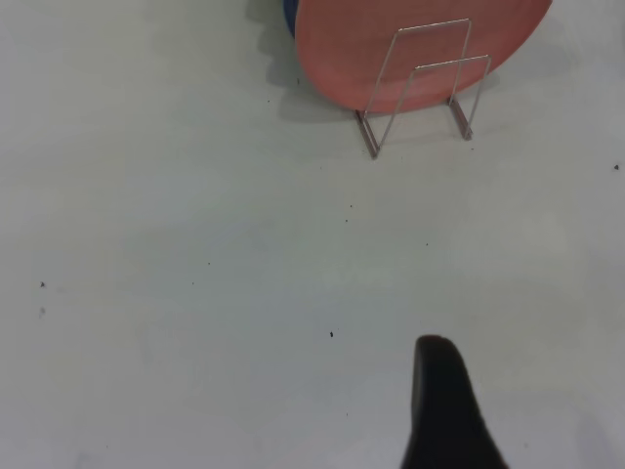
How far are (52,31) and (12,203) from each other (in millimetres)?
171

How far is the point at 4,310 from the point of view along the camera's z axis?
434 mm

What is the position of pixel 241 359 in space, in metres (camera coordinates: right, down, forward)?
(-0.056, 0.084, 0.430)

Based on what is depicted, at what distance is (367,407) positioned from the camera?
1.381 feet

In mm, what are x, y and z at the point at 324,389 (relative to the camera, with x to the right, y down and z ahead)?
(4, 105, 424)

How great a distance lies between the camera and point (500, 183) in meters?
0.502

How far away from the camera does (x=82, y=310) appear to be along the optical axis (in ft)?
1.436

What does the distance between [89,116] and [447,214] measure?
308mm

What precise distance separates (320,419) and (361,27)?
0.283 meters

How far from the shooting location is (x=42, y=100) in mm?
508

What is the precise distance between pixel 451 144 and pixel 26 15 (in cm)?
39.6

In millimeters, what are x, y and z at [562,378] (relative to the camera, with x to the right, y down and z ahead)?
(176, 99, 437)

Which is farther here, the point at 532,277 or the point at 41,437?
the point at 532,277

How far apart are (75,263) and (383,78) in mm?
283

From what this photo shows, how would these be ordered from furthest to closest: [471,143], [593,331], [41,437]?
1. [471,143]
2. [593,331]
3. [41,437]

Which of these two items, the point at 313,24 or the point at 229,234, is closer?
the point at 313,24

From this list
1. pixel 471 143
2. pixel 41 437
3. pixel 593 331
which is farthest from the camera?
pixel 471 143

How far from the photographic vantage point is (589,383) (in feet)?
1.434

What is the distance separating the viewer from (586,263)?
0.476 meters

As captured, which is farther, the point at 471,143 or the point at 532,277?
the point at 471,143

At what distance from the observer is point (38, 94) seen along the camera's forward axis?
0.510m

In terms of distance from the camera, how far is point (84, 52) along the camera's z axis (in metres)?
0.530

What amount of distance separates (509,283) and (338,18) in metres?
0.237
